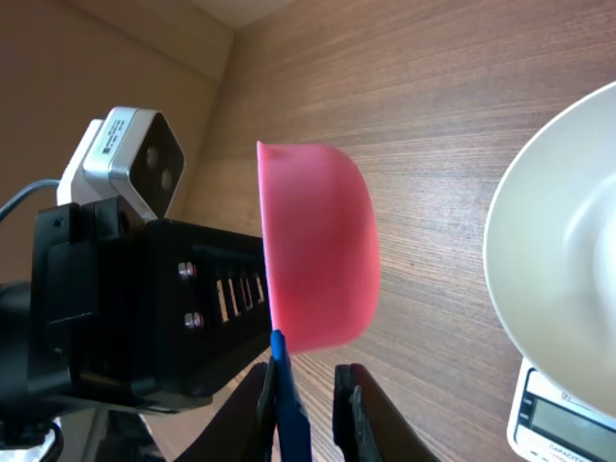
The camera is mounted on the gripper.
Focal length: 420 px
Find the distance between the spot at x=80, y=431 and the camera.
216.1 cm

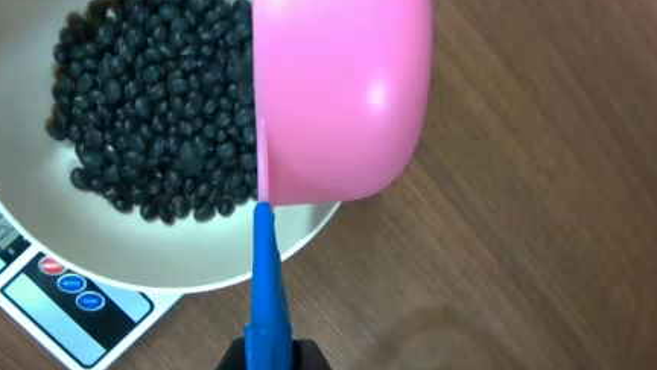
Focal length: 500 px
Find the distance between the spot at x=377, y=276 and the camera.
33.5 cm

